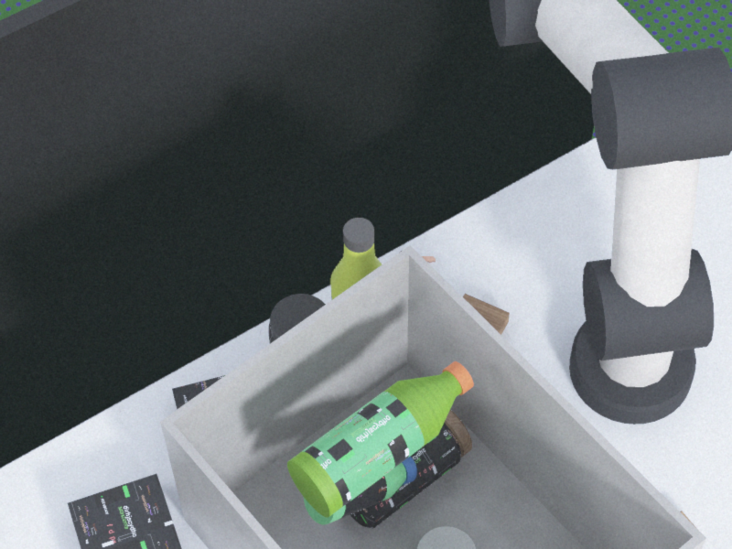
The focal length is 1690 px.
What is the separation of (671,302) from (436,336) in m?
0.235

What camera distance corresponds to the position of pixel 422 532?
1720mm

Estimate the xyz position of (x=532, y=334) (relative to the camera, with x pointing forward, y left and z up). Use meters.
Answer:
(1.846, -0.182, -0.065)

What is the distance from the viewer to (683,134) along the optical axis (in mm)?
1500

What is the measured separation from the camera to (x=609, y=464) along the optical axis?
1537 mm

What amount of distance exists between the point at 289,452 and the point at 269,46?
44.4cm

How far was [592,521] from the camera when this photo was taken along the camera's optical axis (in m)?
1.650

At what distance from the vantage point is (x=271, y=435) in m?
1.712

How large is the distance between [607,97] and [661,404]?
393 millimetres

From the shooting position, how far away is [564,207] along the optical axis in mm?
1935

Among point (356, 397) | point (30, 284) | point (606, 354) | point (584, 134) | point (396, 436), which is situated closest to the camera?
point (396, 436)

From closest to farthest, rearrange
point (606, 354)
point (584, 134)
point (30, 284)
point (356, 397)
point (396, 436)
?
point (396, 436)
point (606, 354)
point (356, 397)
point (30, 284)
point (584, 134)

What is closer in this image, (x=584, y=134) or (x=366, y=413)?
(x=366, y=413)

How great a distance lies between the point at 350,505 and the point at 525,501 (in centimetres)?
22.5

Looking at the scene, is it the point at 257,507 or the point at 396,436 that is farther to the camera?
the point at 257,507

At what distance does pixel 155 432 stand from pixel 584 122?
900mm

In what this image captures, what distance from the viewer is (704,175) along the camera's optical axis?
6.418 ft

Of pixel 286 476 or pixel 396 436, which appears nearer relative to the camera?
pixel 396 436

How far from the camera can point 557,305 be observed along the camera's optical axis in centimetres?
186.5

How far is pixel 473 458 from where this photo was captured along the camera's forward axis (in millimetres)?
1763

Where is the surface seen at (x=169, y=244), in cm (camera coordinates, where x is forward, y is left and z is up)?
(202.7, 23.5, 3.6)

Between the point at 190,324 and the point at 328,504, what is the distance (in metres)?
0.707

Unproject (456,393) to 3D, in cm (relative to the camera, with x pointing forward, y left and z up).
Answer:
(160.1, -8.5, -11.3)
